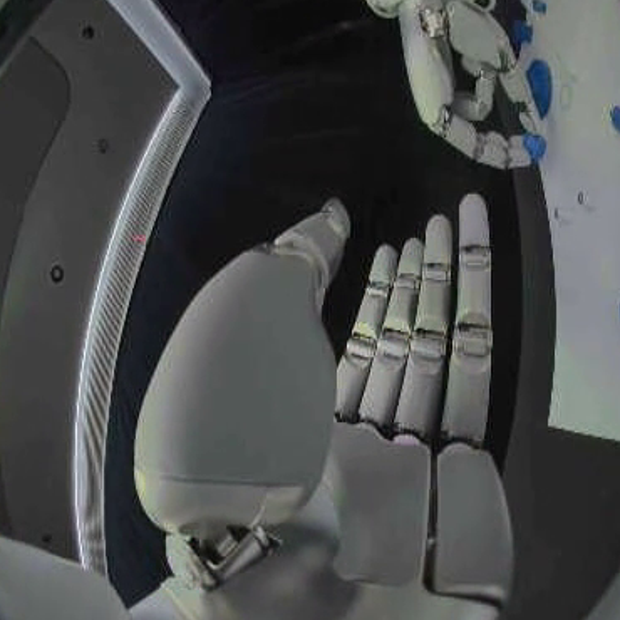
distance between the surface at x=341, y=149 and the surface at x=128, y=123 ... 1517 mm.
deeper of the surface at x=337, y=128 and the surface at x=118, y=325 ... The surface at x=118, y=325.
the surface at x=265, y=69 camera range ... 1117 mm.
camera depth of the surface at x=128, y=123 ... 1046 mm.
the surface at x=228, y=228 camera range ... 911 mm.
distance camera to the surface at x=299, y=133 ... 858 mm.
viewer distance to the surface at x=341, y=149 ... 752 mm.
